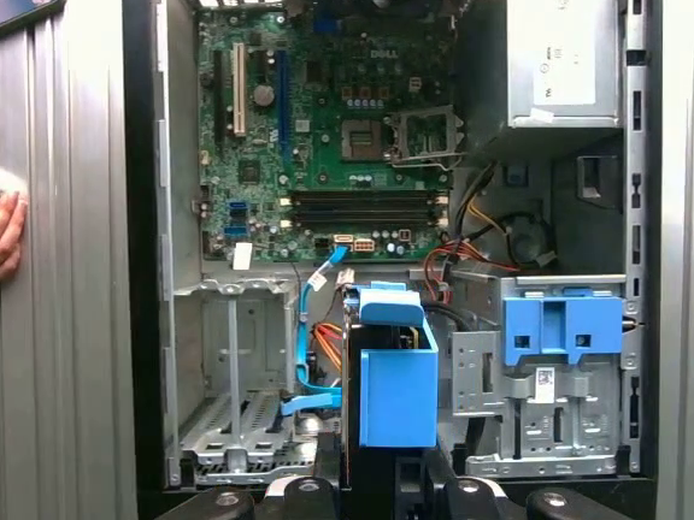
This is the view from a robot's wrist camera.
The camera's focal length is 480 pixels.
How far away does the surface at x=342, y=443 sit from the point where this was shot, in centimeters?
About 13.2 cm
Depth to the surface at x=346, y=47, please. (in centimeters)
About 46.6 cm
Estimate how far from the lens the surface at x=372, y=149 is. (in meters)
About 0.467 m
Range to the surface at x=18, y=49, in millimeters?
About 484 mm
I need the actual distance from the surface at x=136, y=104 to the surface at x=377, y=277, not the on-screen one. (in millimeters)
About 264 mm
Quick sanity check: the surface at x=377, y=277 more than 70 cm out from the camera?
Nope
